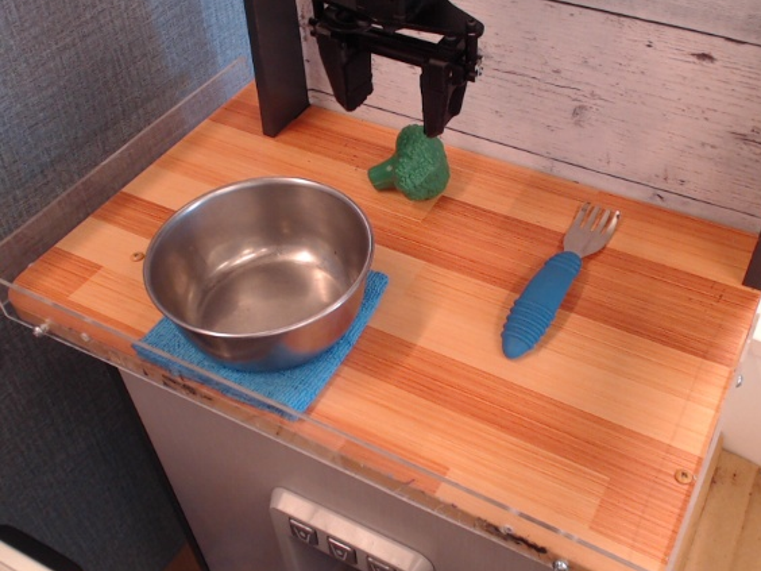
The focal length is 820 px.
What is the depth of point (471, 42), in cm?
40.4
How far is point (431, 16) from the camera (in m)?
0.408
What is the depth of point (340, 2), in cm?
42.1
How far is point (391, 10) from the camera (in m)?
0.403
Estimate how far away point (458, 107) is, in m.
0.452
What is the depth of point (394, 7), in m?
0.401
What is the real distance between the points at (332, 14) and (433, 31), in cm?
6.5
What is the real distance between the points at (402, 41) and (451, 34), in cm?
3.7
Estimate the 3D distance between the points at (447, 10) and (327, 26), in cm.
6.7
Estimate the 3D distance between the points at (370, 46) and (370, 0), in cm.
3.3
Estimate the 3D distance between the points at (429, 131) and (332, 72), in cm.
6.3
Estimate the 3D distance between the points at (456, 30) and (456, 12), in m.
0.016
